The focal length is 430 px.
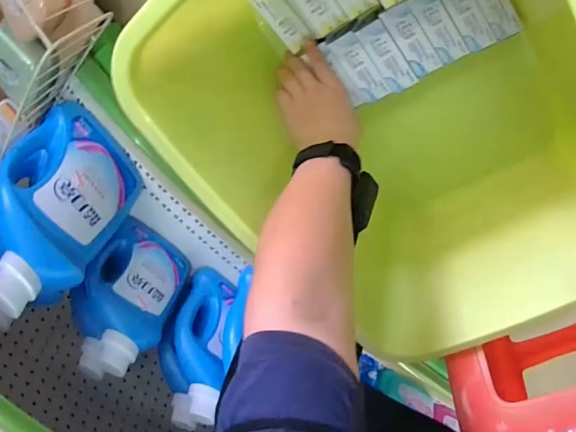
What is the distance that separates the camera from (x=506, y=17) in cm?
40.9

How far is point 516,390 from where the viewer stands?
2.205 ft

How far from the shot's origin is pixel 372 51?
0.48 m

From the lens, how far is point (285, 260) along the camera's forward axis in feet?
1.00

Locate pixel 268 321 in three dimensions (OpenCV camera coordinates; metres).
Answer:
(-0.015, 0.068, 0.275)

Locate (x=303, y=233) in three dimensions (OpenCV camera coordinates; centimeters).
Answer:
(1.2, 1.3, 33.0)

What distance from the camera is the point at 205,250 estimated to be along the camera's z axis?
2.185 ft

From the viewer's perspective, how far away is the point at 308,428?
209 millimetres

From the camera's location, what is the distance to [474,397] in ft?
1.50

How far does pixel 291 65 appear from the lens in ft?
1.69

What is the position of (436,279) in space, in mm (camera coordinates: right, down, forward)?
(204, 91, 573)

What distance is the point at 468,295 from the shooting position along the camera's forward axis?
524mm
